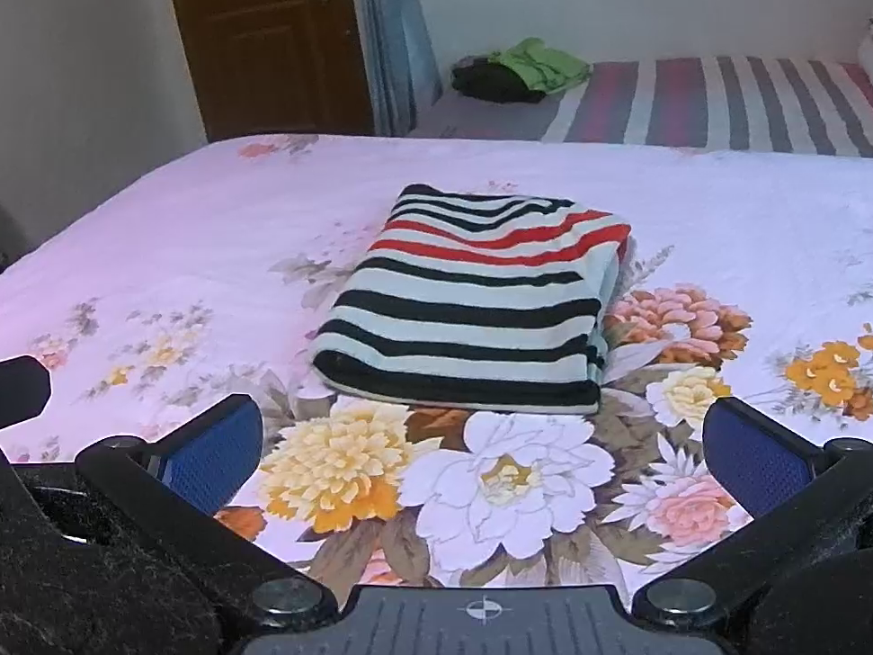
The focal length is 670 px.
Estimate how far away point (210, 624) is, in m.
0.05
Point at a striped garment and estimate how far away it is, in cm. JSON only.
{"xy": [473, 302], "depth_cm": 51.4}
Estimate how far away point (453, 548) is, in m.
0.37
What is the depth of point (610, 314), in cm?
55.5
